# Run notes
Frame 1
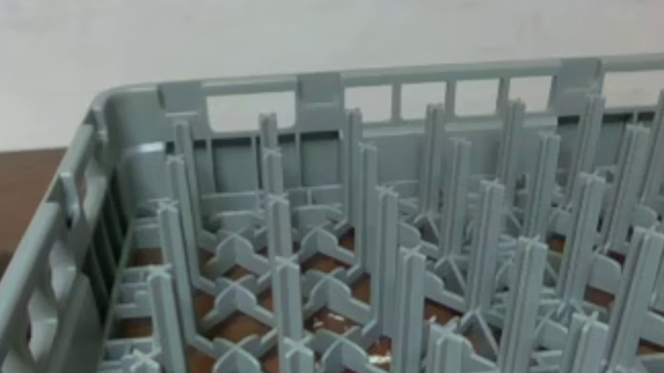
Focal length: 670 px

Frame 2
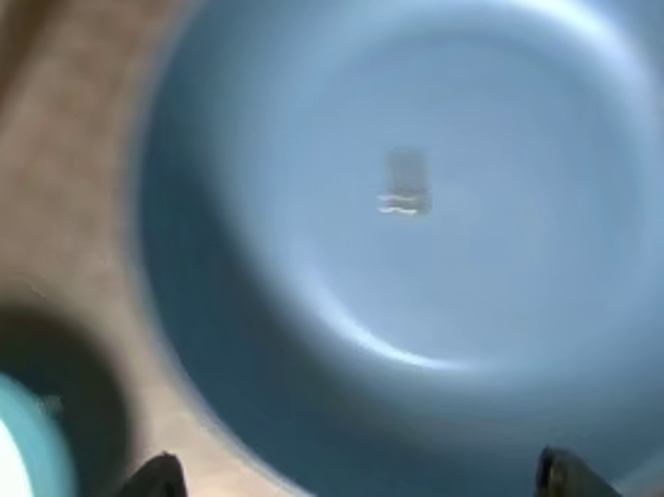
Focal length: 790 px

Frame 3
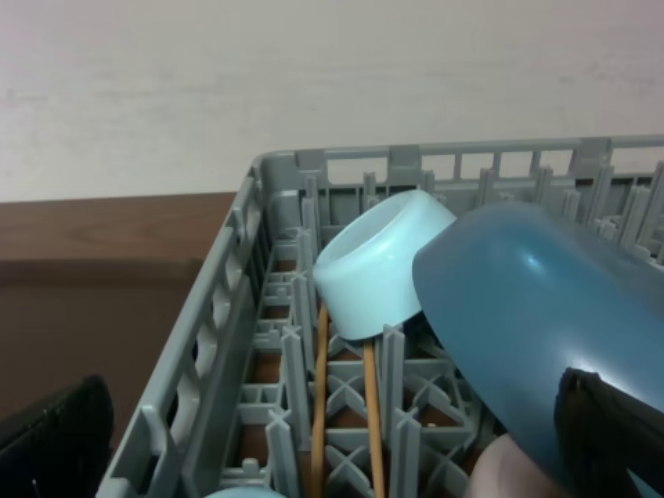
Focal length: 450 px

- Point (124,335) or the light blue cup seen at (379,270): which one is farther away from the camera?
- point (124,335)
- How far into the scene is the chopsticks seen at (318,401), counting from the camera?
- 0.280 m
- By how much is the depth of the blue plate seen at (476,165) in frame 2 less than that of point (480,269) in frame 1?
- 0.086 m
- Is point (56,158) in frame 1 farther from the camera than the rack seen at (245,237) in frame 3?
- yes
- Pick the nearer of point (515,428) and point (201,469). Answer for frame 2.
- point (515,428)
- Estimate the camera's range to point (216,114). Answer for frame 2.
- 0.274 m
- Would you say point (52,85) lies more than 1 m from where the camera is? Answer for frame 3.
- no
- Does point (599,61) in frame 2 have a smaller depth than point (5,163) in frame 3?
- yes
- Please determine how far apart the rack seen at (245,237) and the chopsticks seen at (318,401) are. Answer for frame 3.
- 0.139 m
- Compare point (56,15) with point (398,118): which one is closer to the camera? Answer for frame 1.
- point (398,118)
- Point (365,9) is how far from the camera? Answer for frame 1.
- 0.581 m
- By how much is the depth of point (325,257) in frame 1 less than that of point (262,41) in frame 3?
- 0.120 m
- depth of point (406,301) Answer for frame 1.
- 0.298 m
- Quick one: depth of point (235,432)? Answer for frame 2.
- 0.243 m
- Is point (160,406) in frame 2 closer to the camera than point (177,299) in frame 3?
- yes
